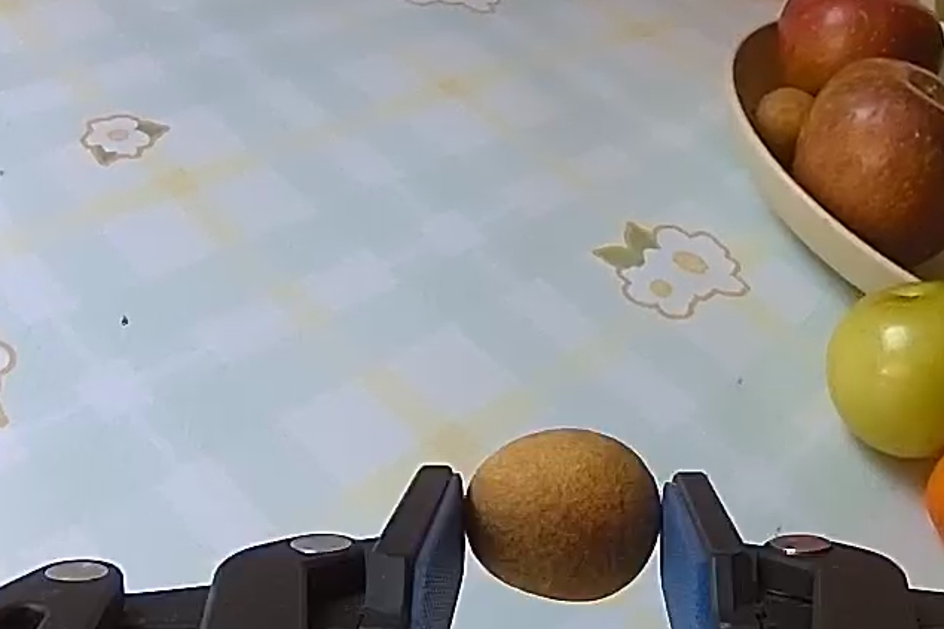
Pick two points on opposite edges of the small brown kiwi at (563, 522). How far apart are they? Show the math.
Real span ~ 2.4 cm
Edge pixels: (563, 428), (563, 602)
Span in the image = 602 - 428 = 174 px
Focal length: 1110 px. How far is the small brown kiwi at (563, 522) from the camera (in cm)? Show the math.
Distance = focal length * real span / span in the image = 1110 * 2.4 / 174 = 15.3 cm
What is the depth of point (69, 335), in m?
0.239
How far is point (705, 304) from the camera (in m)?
0.315
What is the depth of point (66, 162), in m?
0.283
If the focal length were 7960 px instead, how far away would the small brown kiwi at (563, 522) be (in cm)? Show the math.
Distance = focal length * real span / span in the image = 7960 * 2.4 / 174 = 109.8 cm
